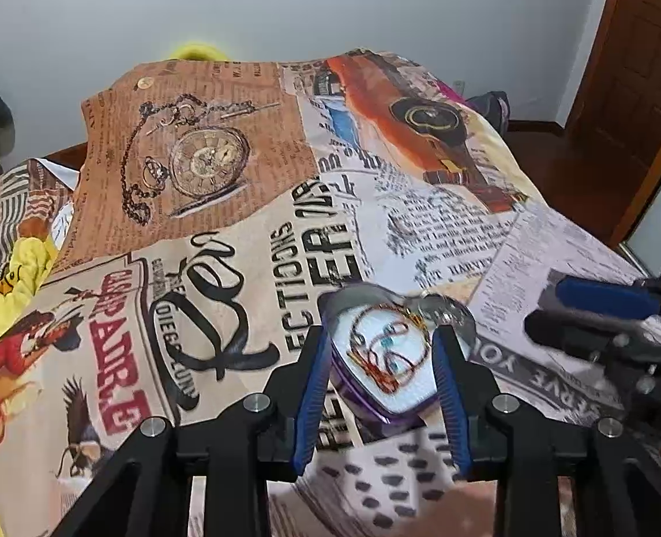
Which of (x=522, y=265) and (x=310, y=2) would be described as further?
(x=310, y=2)

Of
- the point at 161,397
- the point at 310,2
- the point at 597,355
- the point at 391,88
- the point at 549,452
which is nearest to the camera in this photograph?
the point at 549,452

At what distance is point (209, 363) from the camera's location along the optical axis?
241 millimetres

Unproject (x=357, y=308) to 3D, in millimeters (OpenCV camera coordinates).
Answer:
(18, 27, 240)

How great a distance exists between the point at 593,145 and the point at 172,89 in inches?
83.46

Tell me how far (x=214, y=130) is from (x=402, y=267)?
40.4 cm

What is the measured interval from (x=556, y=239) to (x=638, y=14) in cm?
192.1

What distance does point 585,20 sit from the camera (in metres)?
1.259

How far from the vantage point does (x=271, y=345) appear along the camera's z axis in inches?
9.49

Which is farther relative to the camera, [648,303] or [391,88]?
[391,88]

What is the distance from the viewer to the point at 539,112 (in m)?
1.759

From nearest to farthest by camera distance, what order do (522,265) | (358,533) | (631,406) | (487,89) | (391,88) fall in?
(631,406) → (358,533) → (522,265) → (391,88) → (487,89)

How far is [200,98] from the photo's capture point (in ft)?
1.729

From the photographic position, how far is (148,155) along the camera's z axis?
0.472 metres

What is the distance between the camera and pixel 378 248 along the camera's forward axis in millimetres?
306

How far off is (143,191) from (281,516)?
0.457 metres

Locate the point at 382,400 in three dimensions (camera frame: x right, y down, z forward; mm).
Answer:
(27, 74, 189)

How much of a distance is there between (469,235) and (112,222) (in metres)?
0.475

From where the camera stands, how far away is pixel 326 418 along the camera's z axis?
20.0cm

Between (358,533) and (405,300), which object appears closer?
(358,533)

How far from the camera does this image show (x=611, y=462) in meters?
0.048

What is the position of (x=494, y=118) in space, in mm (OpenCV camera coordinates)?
(718, -673, 1365)

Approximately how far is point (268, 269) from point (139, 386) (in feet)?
0.456
